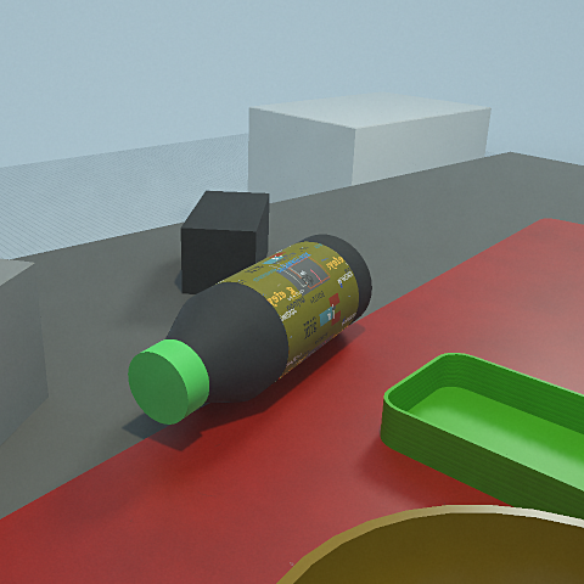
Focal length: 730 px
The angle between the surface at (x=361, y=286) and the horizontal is 76 degrees.
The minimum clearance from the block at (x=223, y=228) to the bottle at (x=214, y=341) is 2.9 centimetres.
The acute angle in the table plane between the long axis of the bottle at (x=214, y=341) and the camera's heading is 30 degrees.
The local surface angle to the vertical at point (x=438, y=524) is 7 degrees.
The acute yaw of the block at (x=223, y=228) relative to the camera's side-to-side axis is 86 degrees.
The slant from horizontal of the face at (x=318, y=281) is 44 degrees.
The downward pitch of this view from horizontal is 23 degrees.
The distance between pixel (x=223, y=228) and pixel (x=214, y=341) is 14.3 centimetres.
